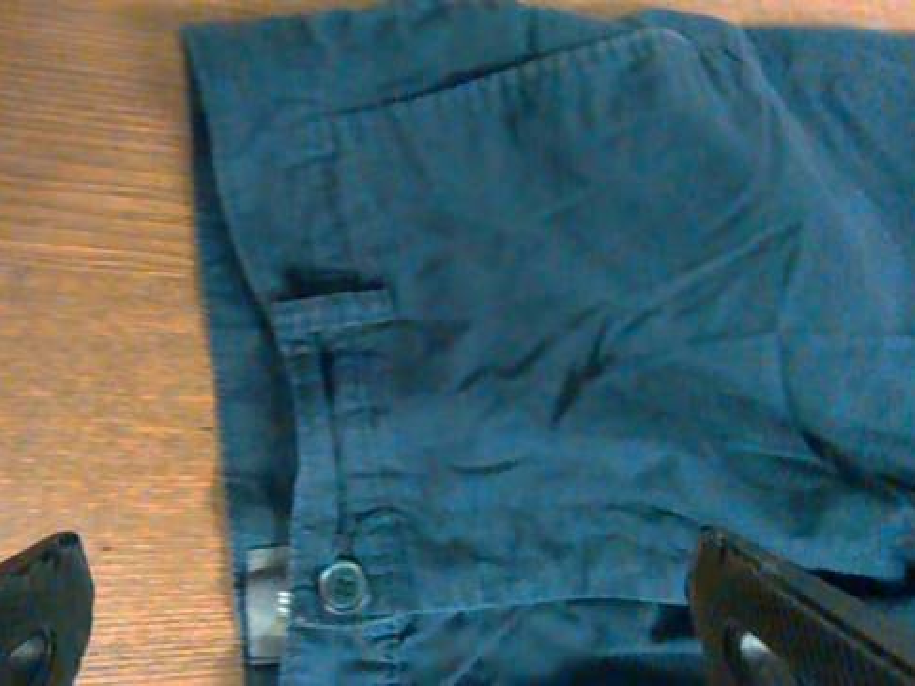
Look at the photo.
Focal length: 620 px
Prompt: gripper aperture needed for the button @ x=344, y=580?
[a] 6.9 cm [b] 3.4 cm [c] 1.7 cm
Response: [c]

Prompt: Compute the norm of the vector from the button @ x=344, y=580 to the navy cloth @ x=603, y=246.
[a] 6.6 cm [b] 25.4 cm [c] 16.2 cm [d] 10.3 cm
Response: [c]

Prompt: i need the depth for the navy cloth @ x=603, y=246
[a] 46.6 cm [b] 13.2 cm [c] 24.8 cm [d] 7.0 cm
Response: [c]

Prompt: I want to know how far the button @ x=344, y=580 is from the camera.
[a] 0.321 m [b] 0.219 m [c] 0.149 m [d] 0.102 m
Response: [b]

